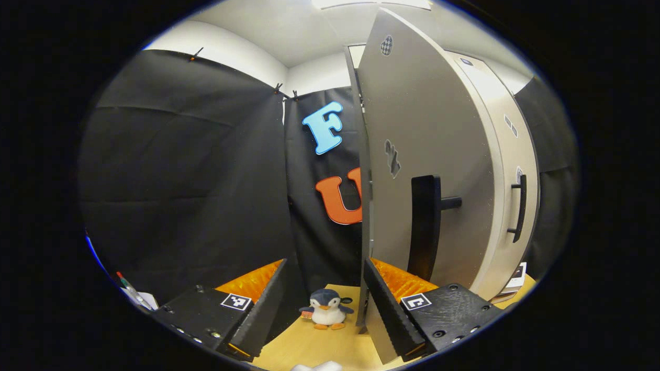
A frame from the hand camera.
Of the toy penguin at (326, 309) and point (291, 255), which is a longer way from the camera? point (291, 255)
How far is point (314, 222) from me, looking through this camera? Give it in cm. 96.6 cm
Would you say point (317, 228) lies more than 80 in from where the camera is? no
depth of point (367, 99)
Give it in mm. 295 mm
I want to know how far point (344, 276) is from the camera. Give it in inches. 36.6 in
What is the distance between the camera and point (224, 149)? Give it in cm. 60.9 cm
